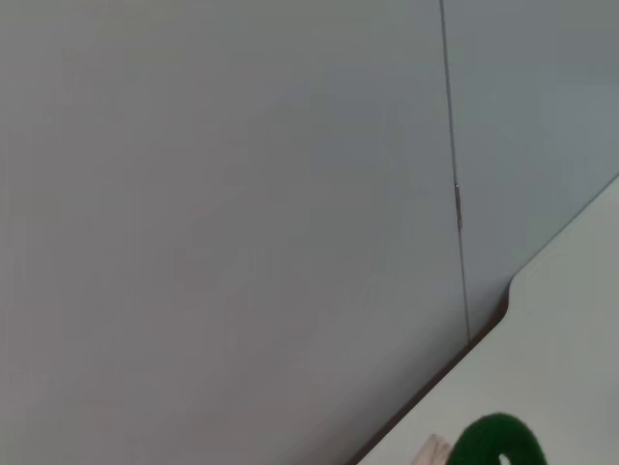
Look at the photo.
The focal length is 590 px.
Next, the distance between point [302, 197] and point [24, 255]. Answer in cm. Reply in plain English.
A straight line from point [302, 197] to point [24, 255] would be 15.7 cm long.
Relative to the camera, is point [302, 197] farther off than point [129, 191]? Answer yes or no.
yes
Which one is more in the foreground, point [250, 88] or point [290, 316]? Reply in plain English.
Measured from the camera, the closer of point [250, 88] and point [290, 316] is point [250, 88].
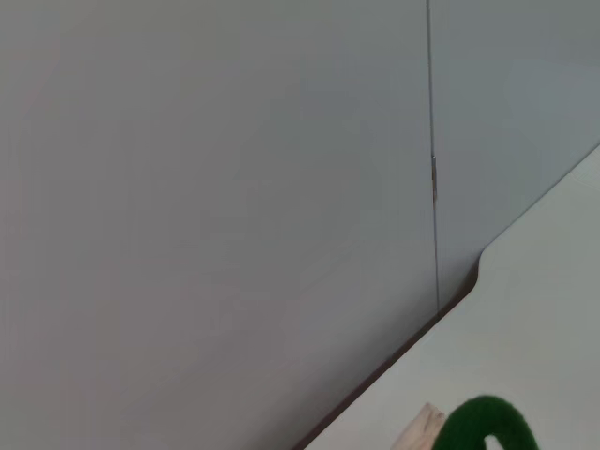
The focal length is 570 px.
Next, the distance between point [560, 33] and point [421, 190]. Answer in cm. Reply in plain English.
A straight line from point [560, 33] to point [421, 190] would be 19.1 cm long.
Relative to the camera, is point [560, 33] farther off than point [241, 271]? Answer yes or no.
yes
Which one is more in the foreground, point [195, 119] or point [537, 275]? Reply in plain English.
Measured from the camera, the closer of point [195, 119] and point [537, 275] is point [195, 119].
